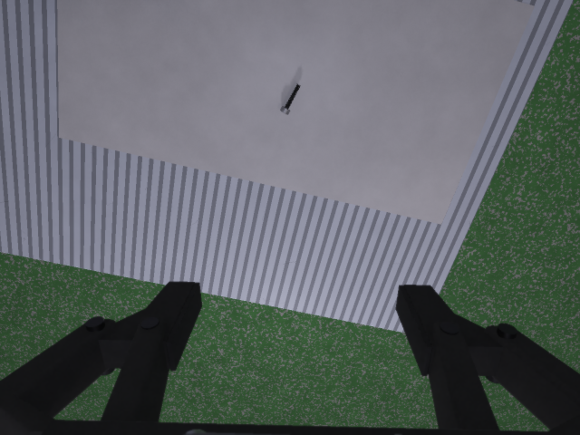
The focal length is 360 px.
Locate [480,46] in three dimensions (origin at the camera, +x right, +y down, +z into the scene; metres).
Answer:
(0.179, -0.160, 0.336)

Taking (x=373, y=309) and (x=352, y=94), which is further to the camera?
(x=373, y=309)

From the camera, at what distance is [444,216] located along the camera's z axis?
0.401m

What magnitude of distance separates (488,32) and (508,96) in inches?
2.54

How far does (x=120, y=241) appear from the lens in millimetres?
420

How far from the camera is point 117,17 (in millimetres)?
333

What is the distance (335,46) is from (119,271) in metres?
0.351

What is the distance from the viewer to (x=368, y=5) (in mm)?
326

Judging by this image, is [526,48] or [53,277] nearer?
[526,48]

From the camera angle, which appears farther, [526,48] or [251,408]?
[251,408]

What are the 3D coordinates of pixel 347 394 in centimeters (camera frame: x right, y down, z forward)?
(23.8, 73.1, 148.3)

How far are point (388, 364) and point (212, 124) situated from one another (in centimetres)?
133.5

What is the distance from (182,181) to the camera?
392 mm

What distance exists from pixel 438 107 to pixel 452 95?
17 mm

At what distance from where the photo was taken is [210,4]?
0.328 m

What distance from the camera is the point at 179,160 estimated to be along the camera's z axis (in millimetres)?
383

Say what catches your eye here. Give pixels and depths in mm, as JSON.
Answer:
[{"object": "bolt", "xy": [288, 103], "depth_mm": 352}]

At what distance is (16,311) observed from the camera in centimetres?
135.3
